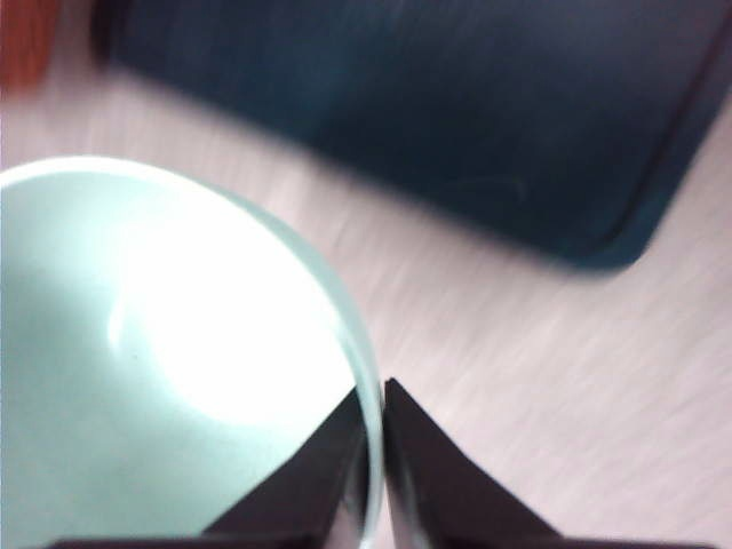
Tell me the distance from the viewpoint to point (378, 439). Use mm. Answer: ~102 mm
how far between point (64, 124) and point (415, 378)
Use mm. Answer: ~215 mm
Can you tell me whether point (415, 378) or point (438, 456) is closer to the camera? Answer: point (438, 456)
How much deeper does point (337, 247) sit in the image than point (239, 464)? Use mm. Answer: ~82 mm
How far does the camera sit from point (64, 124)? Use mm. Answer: ~260 mm
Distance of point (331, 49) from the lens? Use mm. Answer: ~226 mm
